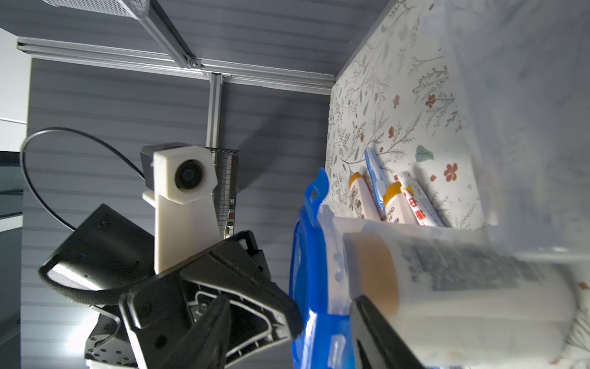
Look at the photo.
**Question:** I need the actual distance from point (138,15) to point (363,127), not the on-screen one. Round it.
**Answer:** approx. 38 centimetres

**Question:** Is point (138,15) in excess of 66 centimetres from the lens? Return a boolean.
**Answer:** false

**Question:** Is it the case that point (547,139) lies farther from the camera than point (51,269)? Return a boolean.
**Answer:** false

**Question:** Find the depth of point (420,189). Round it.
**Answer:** approx. 24 centimetres

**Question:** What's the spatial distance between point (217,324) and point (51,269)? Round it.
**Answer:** approx. 18 centimetres

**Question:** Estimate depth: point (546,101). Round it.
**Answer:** approx. 14 centimetres

